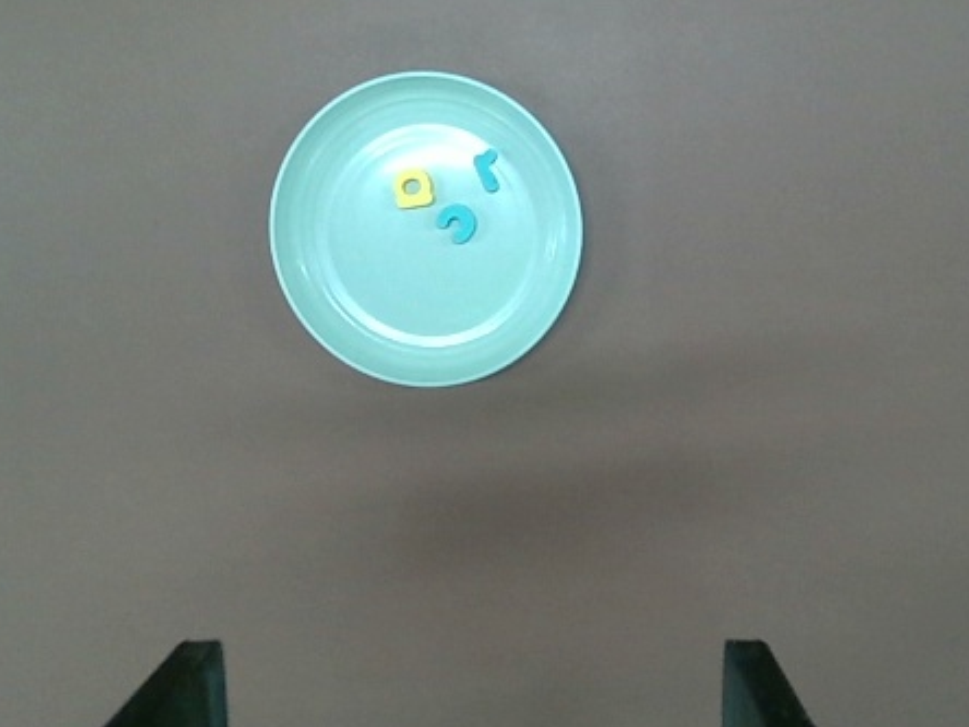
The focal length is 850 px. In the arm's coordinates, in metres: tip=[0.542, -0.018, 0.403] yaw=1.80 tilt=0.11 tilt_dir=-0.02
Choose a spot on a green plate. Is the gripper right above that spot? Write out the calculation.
Green plate: at (424, 197)
Spot straight below the gripper: (531, 317)
Offset right in the picture ≈ -0.066 m
Offset up in the picture ≈ 0.078 m
Picture right, in the arm's axes = (cos(yaw), sin(yaw)) = (cos(1.80), sin(1.80)) = (-0.227, 0.974)
Picture up, in the arm's axes = (-sin(yaw), cos(yaw)) = (-0.974, -0.227)
Move = offset right * picture right + offset up * picture up = -0.066 * (-0.227, 0.974) + 0.078 * (-0.974, -0.227) = (-0.061, -0.082) m
Goal = tip + move = (0.542, -0.018) + (-0.061, -0.082) = (0.481, -0.100) m
Length of the move = sqrt((-0.061)^2 + (-0.082)^2) = 0.102 m
Lined up (within 0.02 m)? 0.102 >= 0.02, so no
